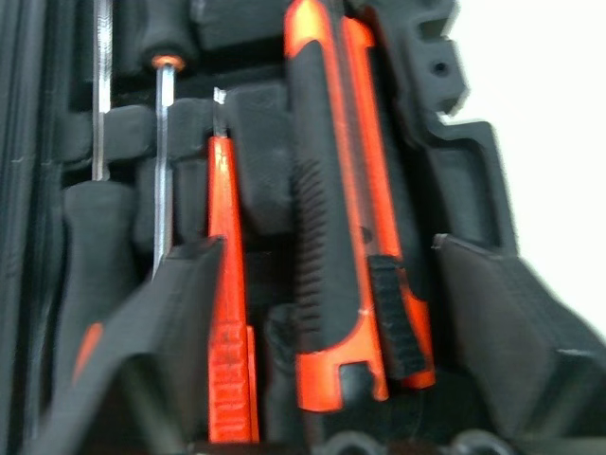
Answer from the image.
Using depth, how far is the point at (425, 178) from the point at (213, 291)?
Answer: about 68 millimeters
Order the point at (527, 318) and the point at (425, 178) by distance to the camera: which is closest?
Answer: the point at (527, 318)
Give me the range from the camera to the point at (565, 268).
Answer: about 118 millimeters
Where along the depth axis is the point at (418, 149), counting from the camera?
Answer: about 111 millimeters
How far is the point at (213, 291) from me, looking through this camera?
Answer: about 98 millimeters
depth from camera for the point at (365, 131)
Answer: about 113 millimeters
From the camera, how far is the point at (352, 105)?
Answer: about 113 millimeters
